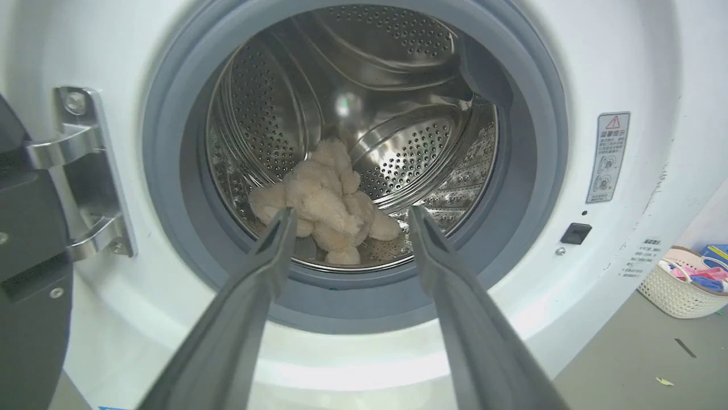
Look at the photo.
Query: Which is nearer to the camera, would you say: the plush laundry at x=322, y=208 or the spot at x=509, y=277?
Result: the spot at x=509, y=277
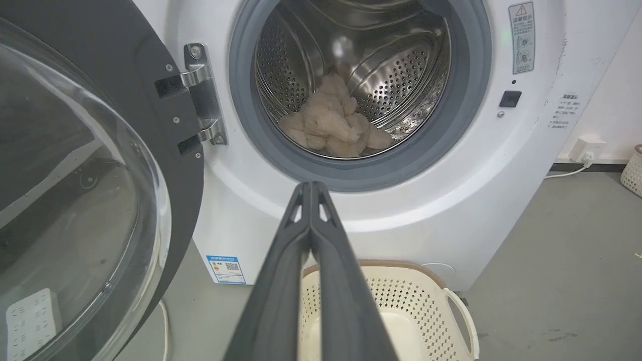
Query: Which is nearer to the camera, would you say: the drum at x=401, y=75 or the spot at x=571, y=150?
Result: the drum at x=401, y=75
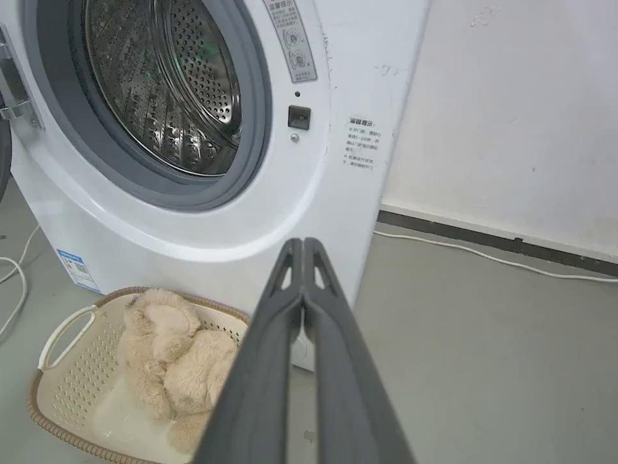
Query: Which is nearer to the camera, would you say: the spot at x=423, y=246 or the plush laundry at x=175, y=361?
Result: the plush laundry at x=175, y=361
